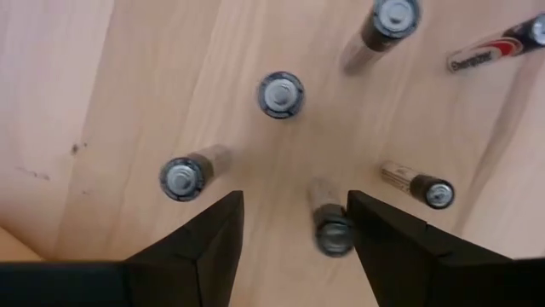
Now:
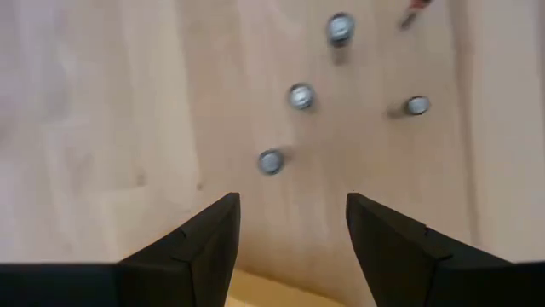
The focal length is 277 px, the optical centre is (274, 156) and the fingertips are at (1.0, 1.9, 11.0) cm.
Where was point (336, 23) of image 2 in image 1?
[393, 6]
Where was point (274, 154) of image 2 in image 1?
[193, 167]
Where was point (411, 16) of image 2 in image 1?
[474, 60]
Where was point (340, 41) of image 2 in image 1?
[383, 39]
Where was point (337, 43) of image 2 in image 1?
[378, 40]
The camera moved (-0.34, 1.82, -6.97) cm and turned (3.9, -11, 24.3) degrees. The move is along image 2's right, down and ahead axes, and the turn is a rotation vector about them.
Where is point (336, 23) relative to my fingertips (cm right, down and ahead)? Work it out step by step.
Same point in image 1: (393, 6)
Lens distortion: small
Without the rotation = (393, 6) rotated by (-3.9, 11, -24.3) degrees = (379, -29)
Parallax in y = -29 - 23 = -52 px
Pixels from centre = -29 - 156 = -185 px
Depth = (focal length × move down - pixels from centre × move ahead) / parallax = (277 × 1.82 - (-185) × (-6.97)) / (-52) = (504.14 - 1289.45) / (-52) = -785.31 / (-52) = 15.1 cm
Right of the camera = (x - centre x) × depth / focal length = (336 - 274) × 15.1 / 277 = 3.4 cm
Down from the camera = (y - centre y) × depth / focal length = (23 - 156) × 15.1 / 277 = -7.3 cm
Offset = (right, down, depth) - fingertips = (3.4, -7.3, 15.1) - (1.0, 1.9, 11.0) = (2.4, -9.2, 4.1) cm
Between the fingers? no
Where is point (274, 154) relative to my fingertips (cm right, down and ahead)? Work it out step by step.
Same point in image 1: (193, 167)
Lens distortion: small
Without the rotation = (193, 167) rotated by (-3.9, 11, -24.3) degrees = (262, 205)
Parallax in y = 205 - 154 = 51 px
Pixels from centre = 205 - 156 = 49 px
Depth = (focal length × move down - pixels from centre × move ahead) / parallax = (277 × 1.82 - 49 × (-6.97)) / 51 = (504.14 - (-341.53)) / 51 = 845.67 / 51 = 16.6 cm
Right of the camera = (x - centre x) × depth / focal length = (274 - 274) × 16.6 / 277 = 0.0 cm
Down from the camera = (y - centre y) × depth / focal length = (154 - 156) × 16.6 / 277 = -0.1 cm
Offset = (right, down, depth) - fingertips = (0.0, -0.1, 16.6) - (1.0, 1.9, 11.0) = (-1.0, -2.0, 5.6) cm
Between the fingers? no
